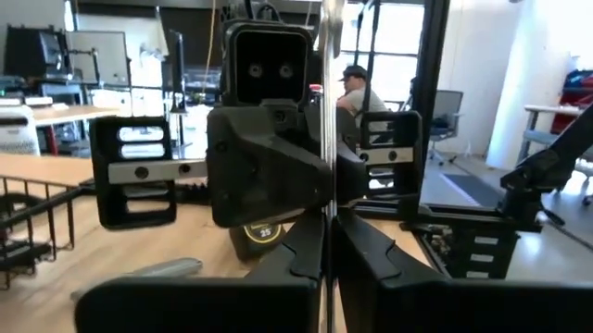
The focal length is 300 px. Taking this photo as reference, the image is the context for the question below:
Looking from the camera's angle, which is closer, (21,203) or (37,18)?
(21,203)

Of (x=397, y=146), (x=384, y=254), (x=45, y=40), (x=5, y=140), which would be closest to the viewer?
(x=384, y=254)

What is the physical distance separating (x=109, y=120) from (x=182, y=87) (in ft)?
13.016

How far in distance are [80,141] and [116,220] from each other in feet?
14.436

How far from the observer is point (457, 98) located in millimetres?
4084

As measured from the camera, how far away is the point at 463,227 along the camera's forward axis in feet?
2.048

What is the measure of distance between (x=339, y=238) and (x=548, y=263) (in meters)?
2.700

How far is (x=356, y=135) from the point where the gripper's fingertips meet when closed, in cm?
7.7

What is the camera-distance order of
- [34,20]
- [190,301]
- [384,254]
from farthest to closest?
[34,20], [384,254], [190,301]

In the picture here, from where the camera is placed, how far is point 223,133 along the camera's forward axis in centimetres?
14.8

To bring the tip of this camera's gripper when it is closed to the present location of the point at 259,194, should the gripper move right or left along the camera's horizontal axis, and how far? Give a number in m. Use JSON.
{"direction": "left", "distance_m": 0.029}

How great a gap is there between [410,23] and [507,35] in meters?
1.336

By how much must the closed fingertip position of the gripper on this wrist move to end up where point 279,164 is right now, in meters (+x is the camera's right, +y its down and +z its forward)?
(-0.018, -0.021, 0.014)

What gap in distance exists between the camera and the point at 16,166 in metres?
0.890

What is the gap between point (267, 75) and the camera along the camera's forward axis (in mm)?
193

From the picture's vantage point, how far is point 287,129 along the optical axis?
18.4cm

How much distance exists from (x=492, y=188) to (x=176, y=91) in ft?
12.819

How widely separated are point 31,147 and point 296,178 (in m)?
1.669

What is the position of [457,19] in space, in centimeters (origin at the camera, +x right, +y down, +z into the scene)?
(218.3, -206.9, 411.0)

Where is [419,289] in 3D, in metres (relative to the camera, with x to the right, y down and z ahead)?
(0.017, 0.017, 0.042)

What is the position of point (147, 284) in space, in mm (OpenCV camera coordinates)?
(-18, 14, 36)

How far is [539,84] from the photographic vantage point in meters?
3.622

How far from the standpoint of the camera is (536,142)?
130.57 inches

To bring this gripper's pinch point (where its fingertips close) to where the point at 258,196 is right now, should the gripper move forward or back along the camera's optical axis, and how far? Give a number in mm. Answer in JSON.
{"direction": "forward", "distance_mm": 35}

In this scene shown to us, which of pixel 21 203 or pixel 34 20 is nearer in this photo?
pixel 21 203

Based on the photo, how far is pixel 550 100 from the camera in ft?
11.821

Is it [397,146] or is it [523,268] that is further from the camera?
[523,268]
